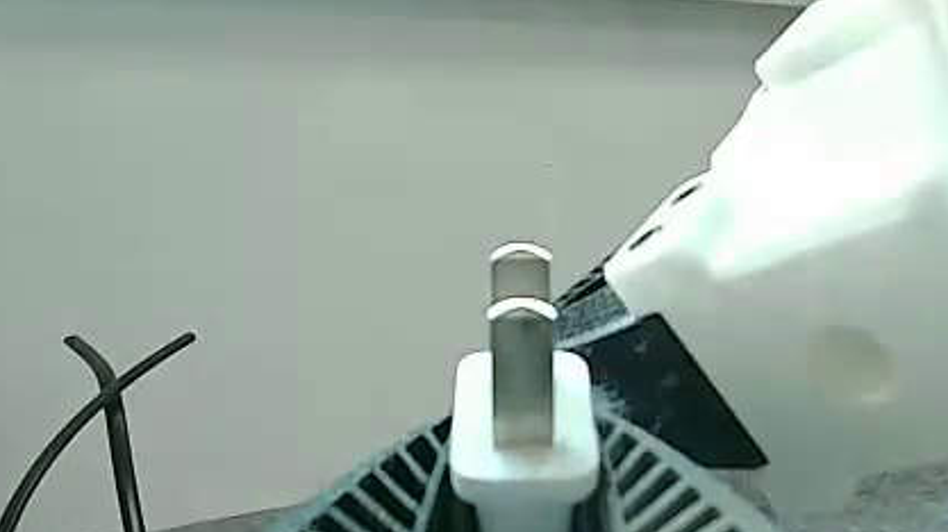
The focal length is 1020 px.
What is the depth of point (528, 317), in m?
0.110
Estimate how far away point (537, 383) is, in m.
0.112
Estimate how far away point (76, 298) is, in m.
0.400
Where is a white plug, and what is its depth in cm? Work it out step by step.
Position in the image: (524, 435)
Opposite edges: (451, 472), (596, 472)
Span in pixels = 596 - 451 = 145 px
True span ≈ 1.6 cm
Distance from the camera = focal length × true span / span in pixels = 1020 × 1.6 / 145 = 11.3 cm
